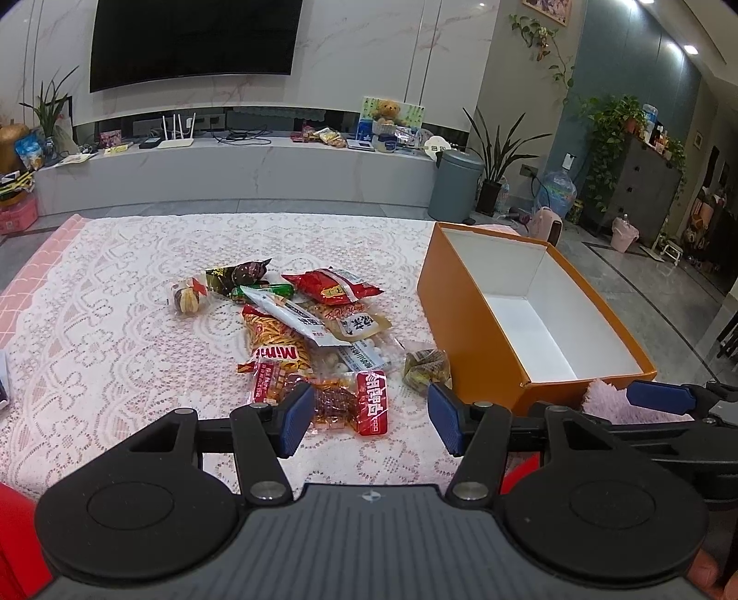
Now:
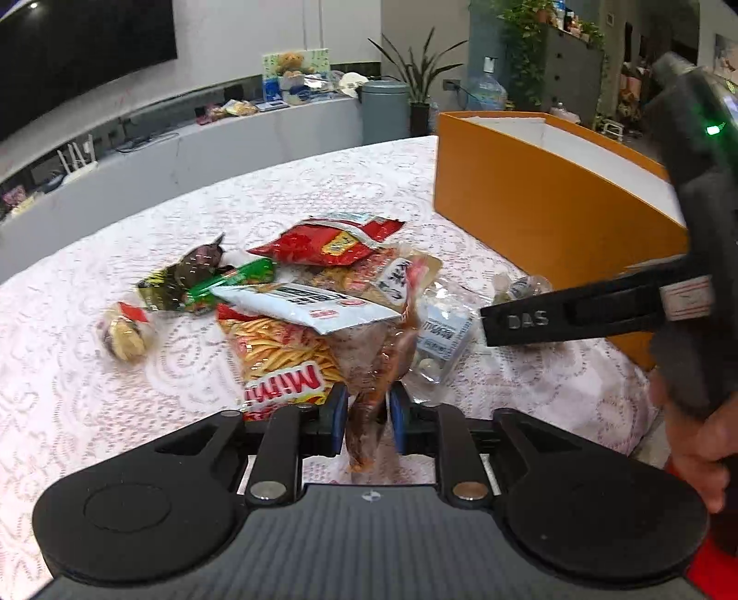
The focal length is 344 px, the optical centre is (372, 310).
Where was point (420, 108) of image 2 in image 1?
[492, 186]
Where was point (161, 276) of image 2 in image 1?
[223, 271]
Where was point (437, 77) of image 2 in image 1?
[515, 162]
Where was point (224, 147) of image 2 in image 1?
[307, 168]
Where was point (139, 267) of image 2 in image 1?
[208, 257]
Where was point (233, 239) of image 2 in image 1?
[276, 263]
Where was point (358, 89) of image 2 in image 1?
[439, 153]
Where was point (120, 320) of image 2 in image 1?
[190, 288]
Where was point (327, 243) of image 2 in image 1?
[326, 289]
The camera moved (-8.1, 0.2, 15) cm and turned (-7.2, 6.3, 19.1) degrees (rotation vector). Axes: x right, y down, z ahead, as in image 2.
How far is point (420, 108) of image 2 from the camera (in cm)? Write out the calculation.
Match in image 1: (492, 186)
Lens distortion: too large to triangulate
Estimated depth ≈ 180.6 cm
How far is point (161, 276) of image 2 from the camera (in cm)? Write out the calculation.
Match in image 1: (223, 271)
Lens distortion: too large to triangulate
Estimated depth ≈ 26.2 cm
